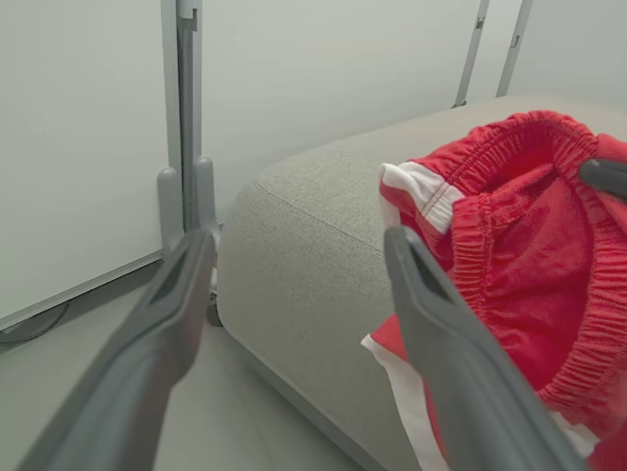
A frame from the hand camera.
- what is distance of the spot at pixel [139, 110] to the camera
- 0.707 meters.
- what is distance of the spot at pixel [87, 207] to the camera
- 0.709 meters.
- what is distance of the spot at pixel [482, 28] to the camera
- 1.420 meters.
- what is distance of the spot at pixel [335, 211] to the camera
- 0.495 meters.
